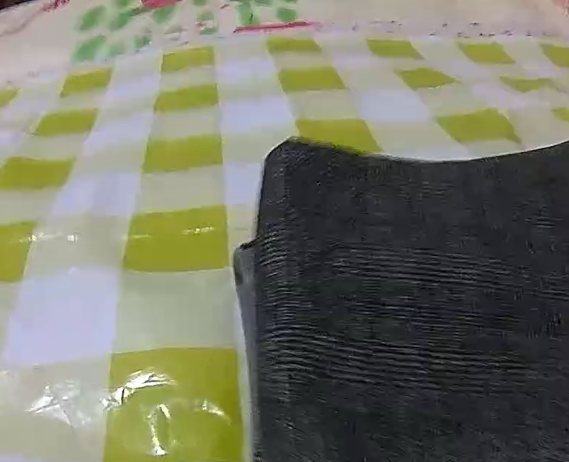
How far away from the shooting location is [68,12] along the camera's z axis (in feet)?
3.05

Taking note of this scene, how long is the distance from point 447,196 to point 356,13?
1.747 feet

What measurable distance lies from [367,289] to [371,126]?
0.24 metres

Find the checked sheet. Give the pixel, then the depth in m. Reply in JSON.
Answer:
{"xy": [89, 314], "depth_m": 0.247}

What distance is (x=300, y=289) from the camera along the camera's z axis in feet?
0.60

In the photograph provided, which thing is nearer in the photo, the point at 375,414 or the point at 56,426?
the point at 375,414

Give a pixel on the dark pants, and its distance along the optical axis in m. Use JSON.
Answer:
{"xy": [473, 314], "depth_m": 0.194}

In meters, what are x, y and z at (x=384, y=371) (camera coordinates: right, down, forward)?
(0.031, 0.042, 0.167)

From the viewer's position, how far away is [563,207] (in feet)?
0.82

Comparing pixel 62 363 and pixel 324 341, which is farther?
pixel 62 363

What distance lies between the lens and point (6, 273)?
10.65 inches

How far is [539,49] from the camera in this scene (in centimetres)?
60.0

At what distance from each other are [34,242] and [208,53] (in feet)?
1.16

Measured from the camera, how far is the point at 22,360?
0.735 ft

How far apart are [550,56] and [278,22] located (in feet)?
1.06

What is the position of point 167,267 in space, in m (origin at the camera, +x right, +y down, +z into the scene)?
(-0.058, 0.018, 0.275)

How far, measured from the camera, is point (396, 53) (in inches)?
22.26

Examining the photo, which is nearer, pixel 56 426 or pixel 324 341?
pixel 324 341

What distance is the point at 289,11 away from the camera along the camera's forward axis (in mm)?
708
